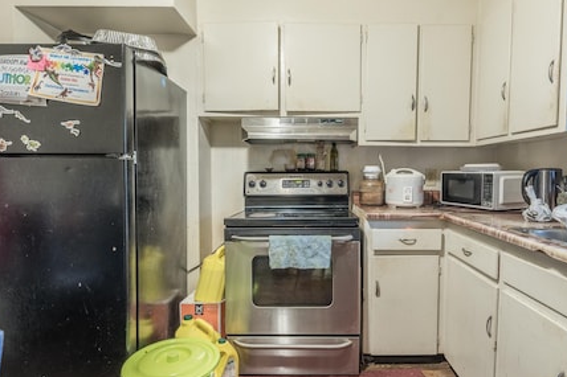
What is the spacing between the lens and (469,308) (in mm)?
1555

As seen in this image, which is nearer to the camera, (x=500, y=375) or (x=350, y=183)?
(x=500, y=375)

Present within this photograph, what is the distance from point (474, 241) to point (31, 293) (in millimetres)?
1983

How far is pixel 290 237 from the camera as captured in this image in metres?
1.80

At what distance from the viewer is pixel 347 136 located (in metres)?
2.10

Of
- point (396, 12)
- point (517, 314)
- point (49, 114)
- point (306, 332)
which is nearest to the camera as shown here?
point (517, 314)

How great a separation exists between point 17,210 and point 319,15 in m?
1.96

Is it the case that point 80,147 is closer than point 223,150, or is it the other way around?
point 80,147

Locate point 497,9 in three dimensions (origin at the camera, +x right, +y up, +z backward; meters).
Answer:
(1.25, 1.04, -1.89)

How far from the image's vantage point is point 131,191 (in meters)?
1.53

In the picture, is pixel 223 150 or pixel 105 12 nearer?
pixel 105 12

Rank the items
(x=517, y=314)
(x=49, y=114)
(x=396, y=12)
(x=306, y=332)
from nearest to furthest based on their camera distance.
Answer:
(x=517, y=314), (x=49, y=114), (x=306, y=332), (x=396, y=12)

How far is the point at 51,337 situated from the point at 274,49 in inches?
75.8

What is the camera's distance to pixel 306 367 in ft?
6.06

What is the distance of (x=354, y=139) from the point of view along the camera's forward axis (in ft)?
7.13

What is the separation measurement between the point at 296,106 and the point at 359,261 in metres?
1.06

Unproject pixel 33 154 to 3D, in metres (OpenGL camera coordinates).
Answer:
(-1.05, 0.15, -1.51)

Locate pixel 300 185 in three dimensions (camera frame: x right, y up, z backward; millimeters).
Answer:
(124, 18, -2298)

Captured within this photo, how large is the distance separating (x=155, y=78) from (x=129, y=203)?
2.12 ft

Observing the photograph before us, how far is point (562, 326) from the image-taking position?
3.19ft

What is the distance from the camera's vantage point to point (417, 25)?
7.01ft

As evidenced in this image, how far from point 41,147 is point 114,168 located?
31cm

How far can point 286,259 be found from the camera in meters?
1.79
